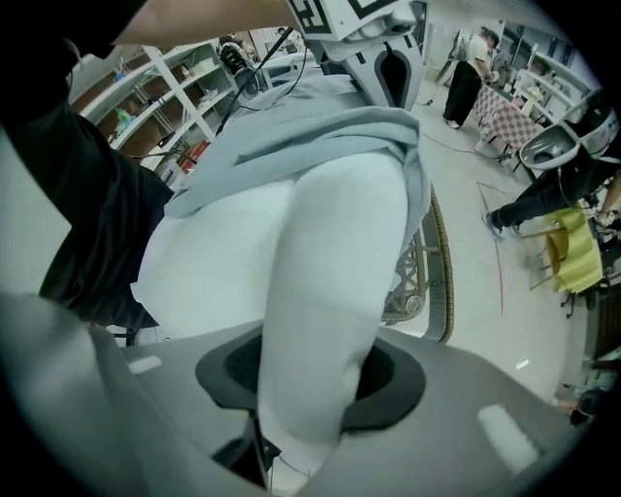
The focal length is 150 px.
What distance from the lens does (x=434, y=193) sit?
23.9 cm

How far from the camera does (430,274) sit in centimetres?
20.1

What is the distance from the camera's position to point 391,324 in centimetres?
18.8
